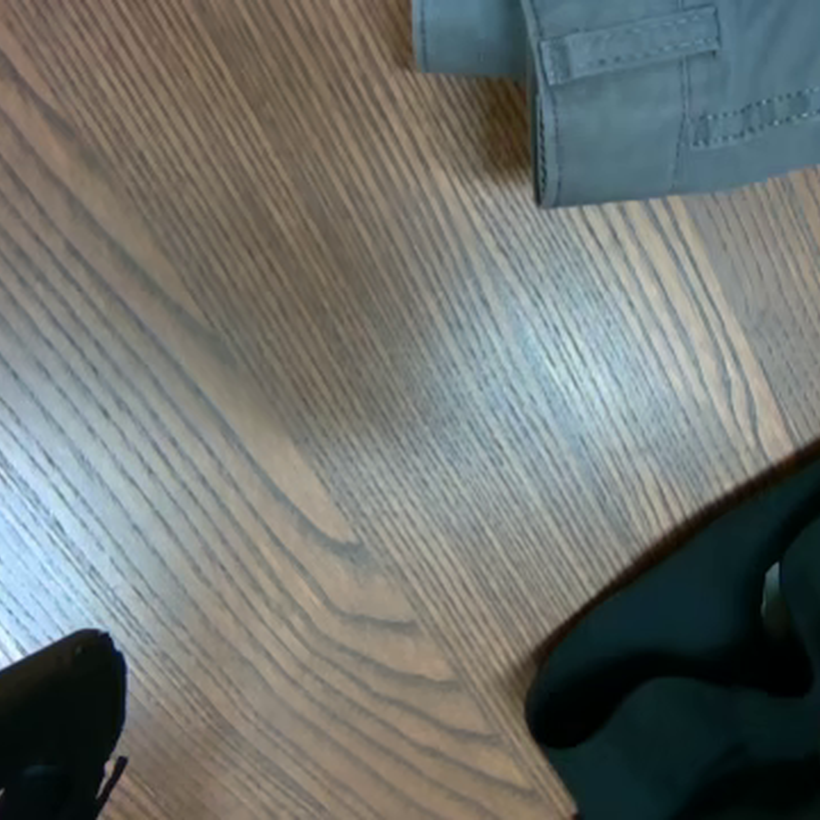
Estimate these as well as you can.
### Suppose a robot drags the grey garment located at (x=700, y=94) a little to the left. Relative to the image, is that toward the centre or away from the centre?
Toward the centre.

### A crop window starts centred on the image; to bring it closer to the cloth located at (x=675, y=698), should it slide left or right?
Right.

